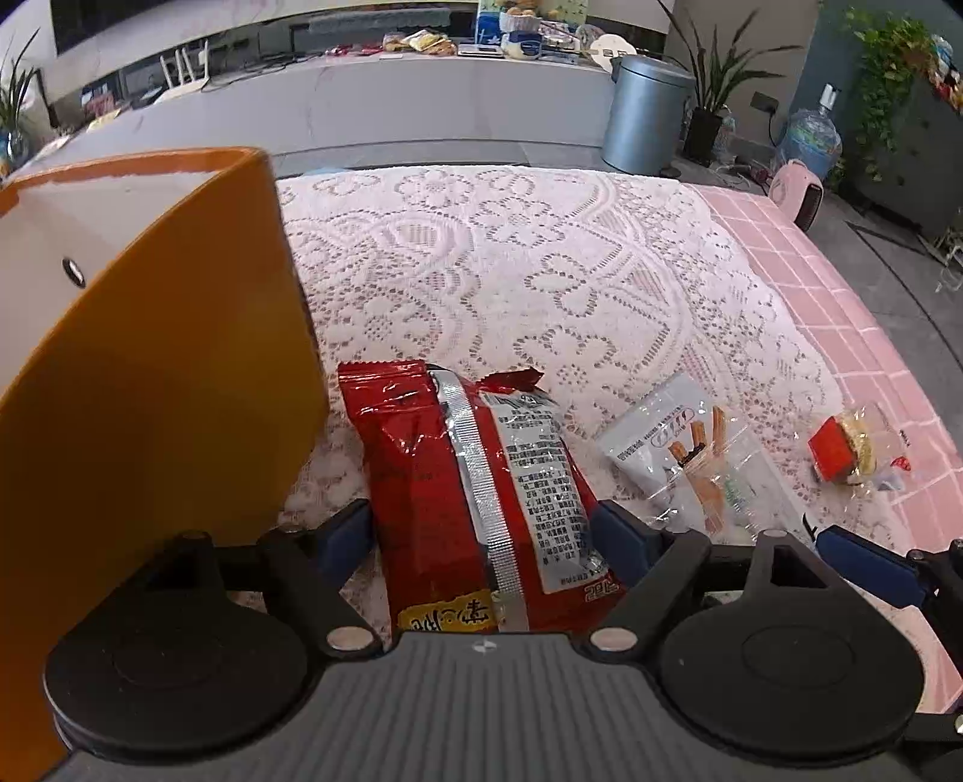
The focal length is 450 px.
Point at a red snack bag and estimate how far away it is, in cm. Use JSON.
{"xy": [479, 495], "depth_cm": 14.4}
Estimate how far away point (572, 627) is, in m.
0.13
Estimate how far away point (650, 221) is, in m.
0.31
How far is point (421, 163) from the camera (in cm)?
120.0
